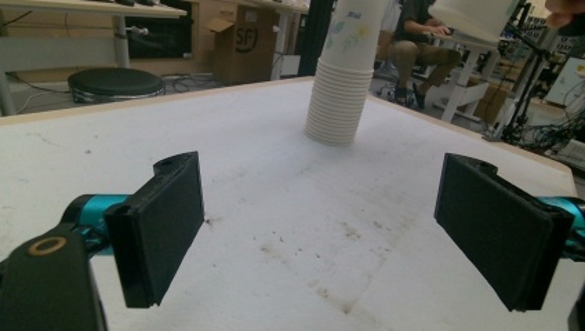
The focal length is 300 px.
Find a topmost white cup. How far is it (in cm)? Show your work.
Position in the image: (349, 44)
Edges: (330, 26), (377, 36)
Span in pixels = sqrt((377 - 330)^2 + (36 - 26)^2) = 48 px
Physical span ≈ 5.7 cm
Depth = focal length * physical span / span in pixels = 300 * 5.7 / 48 = 35.6 cm
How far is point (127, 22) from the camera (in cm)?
208.6
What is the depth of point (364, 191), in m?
0.316
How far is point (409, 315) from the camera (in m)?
0.192
